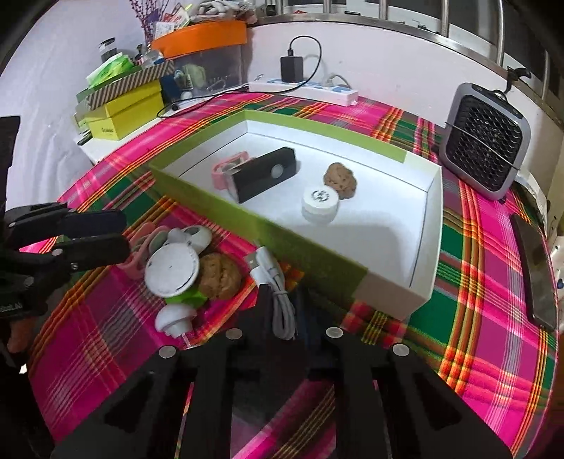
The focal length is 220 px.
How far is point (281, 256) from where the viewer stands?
0.140m

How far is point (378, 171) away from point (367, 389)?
0.685 feet

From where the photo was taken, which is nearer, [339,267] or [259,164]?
[339,267]

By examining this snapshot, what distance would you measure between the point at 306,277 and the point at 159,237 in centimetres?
10.9

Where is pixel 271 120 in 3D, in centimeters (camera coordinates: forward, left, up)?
(23.8, 1.2, 14.2)

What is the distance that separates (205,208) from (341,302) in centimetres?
11.7

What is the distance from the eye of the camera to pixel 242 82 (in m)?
0.542

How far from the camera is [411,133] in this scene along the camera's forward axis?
0.959 feet

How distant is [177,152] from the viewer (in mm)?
195

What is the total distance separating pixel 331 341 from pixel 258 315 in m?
0.036

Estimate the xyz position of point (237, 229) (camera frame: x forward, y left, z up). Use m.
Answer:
(0.151, 0.031, 0.005)

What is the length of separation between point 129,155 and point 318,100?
1.230 ft

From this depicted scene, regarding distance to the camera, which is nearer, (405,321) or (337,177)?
(405,321)

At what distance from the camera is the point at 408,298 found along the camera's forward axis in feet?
0.309

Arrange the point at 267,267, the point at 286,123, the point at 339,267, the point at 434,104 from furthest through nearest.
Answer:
the point at 434,104
the point at 286,123
the point at 267,267
the point at 339,267

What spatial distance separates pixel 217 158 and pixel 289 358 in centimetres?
21.5

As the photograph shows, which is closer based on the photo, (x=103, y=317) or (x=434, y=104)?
(x=103, y=317)

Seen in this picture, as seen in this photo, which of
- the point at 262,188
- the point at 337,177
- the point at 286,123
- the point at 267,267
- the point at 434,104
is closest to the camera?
the point at 267,267

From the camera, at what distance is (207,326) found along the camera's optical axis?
119 millimetres

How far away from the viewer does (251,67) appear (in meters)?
0.514

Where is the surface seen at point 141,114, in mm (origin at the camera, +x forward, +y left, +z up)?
(362, 320, 280)

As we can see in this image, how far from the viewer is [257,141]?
252 millimetres

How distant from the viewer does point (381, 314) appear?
0.118 m
